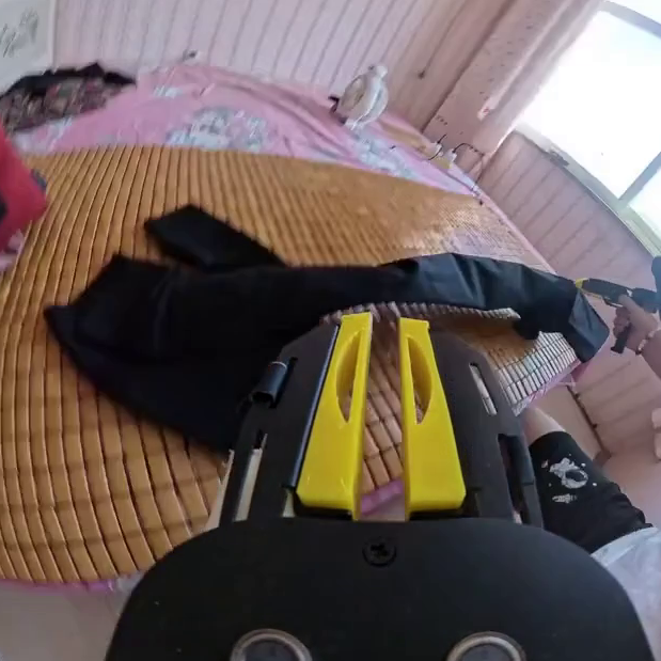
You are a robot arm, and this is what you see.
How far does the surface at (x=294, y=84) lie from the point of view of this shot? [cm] 136.6 cm
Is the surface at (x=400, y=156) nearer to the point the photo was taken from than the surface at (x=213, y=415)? no
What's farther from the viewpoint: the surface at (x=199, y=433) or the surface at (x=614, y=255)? the surface at (x=614, y=255)
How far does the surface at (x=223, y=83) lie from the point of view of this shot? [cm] 106.4 cm
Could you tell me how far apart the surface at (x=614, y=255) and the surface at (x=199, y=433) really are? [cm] 200.6 cm
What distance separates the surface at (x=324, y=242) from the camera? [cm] 63.9 cm
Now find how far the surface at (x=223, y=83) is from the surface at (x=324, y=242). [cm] 113.1 cm
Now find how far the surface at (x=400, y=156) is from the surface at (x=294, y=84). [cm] 83.7 cm
